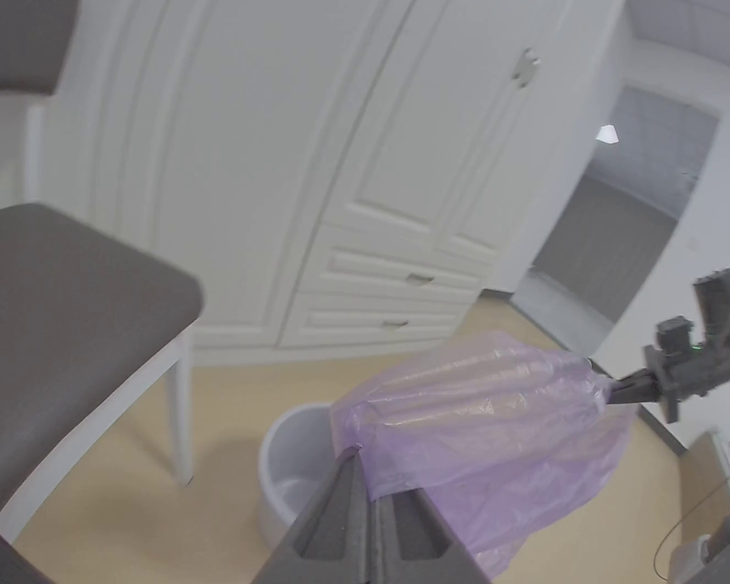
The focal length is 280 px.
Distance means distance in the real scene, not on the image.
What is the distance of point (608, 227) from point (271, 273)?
699.0 centimetres

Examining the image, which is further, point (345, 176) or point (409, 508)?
point (345, 176)

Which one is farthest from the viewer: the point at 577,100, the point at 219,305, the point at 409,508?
the point at 577,100

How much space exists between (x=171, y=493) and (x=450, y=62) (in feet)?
3.468

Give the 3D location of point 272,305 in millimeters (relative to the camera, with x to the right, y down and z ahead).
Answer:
(-230, 31, 685)

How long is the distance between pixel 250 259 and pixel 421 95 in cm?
51.8

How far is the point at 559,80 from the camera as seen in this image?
67.7cm

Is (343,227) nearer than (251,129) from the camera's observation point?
No

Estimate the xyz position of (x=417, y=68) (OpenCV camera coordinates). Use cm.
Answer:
(10.8, -47.3, 50.4)

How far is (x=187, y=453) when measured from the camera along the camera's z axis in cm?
38.5

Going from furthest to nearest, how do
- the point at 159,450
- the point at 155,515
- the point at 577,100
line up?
1. the point at 577,100
2. the point at 159,450
3. the point at 155,515

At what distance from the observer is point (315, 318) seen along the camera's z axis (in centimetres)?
78.2

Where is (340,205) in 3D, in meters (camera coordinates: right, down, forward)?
(-0.055, -0.193, 0.622)

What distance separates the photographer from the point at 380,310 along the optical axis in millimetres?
896

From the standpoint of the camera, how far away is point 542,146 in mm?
820

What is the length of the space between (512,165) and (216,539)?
1203mm

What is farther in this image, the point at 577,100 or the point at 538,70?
the point at 577,100

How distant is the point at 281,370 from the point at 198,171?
571mm

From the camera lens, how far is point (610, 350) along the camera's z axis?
5.824 feet

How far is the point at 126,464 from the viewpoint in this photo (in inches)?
15.43

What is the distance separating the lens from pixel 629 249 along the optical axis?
447.2 cm

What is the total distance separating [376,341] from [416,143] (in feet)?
2.116

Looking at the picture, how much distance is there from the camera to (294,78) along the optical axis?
0.426m
